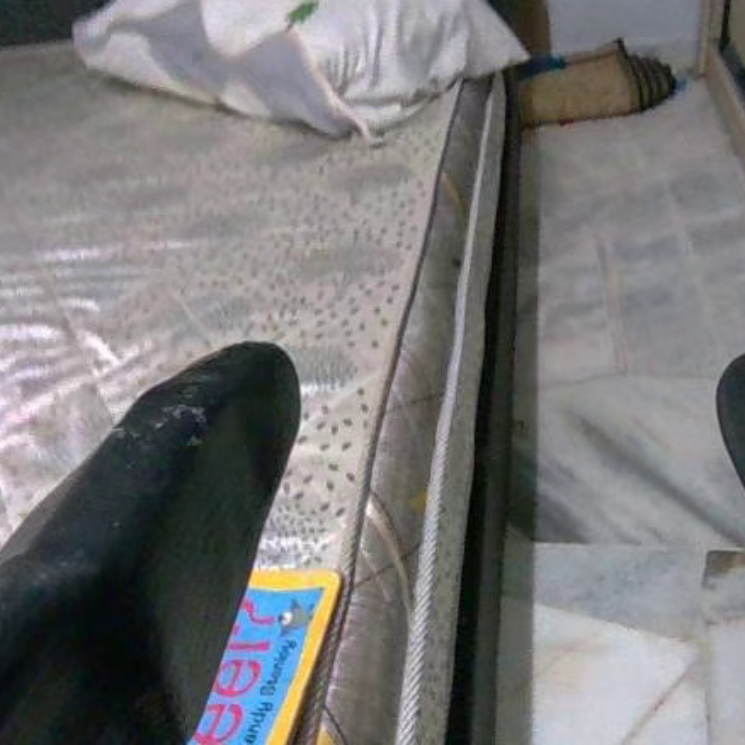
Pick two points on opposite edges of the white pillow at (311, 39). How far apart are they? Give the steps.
Actual span ≈ 67.2 cm
Edges: (85, 18), (522, 59)
Apparent span = √((522 − 85)² + (59 − 18)²) = 439 px
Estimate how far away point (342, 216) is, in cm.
74.4
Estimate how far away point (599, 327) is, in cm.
112.2
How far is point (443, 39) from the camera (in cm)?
91.7
